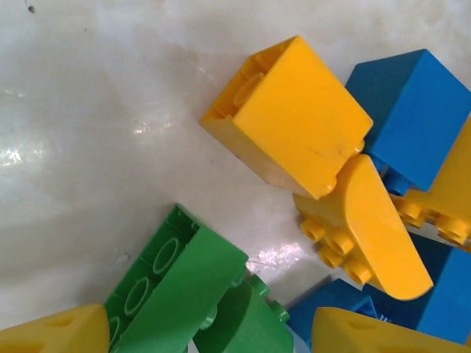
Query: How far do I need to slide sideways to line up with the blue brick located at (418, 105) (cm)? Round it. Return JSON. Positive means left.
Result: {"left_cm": -7}
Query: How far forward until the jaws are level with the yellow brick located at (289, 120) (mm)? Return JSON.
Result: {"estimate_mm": 32}
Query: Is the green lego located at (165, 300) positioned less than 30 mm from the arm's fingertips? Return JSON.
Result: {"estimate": true}
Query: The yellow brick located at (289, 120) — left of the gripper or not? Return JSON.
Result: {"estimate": false}
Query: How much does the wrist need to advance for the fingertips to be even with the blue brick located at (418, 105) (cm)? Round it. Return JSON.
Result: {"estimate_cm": 5}
